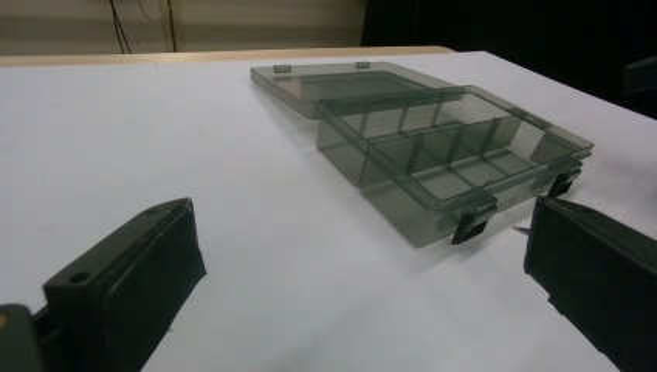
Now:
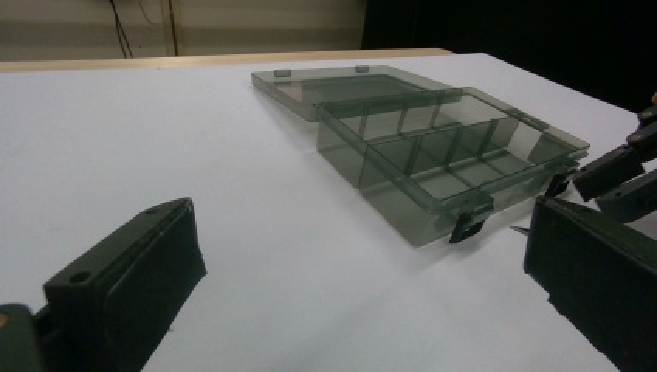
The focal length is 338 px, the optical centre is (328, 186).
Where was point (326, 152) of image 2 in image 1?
[326, 150]
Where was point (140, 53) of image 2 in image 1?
[138, 49]
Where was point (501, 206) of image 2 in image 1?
[504, 207]
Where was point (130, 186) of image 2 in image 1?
[126, 184]
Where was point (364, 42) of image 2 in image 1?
[364, 40]
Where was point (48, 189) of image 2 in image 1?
[41, 187]
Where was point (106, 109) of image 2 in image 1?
[101, 105]
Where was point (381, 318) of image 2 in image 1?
[382, 321]
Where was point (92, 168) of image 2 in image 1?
[86, 165]
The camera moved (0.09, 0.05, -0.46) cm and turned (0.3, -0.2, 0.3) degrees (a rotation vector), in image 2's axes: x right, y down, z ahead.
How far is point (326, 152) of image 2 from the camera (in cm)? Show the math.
Match in image 1: (326, 150)
Lens distortion: small
Without the rotation = (326, 150) rotated by (-0.3, 0.2, -0.3) degrees = (327, 152)
Parallax in x = 327 - 326 = 1 px, too small to triangulate
Depth by eye ≈ 27.6 cm
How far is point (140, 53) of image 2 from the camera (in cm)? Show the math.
Match in image 1: (138, 49)
Lens distortion: small
Without the rotation = (138, 49) rotated by (-0.3, 0.2, -0.3) degrees = (139, 52)
Parallax in x = 139 - 140 = -1 px, too small to triangulate
Depth by eye ≈ 133.8 cm
